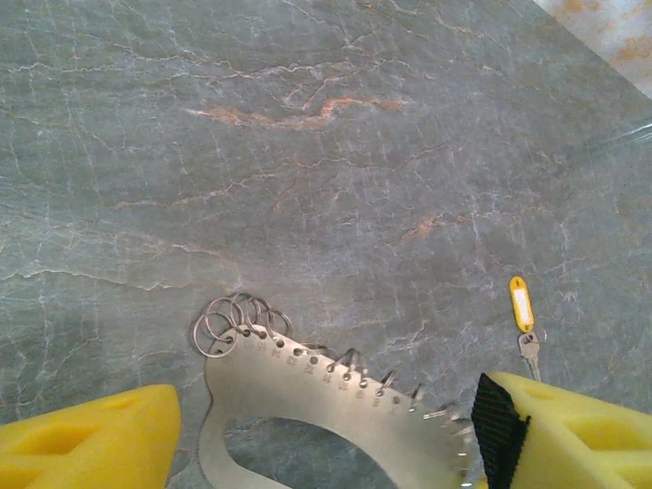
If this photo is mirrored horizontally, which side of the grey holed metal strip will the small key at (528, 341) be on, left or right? left
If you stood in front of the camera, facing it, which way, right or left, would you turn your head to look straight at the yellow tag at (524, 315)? left
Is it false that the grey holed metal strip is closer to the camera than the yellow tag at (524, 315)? no
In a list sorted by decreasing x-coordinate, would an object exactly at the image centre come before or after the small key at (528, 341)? after
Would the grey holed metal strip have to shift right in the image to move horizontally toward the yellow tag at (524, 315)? yes
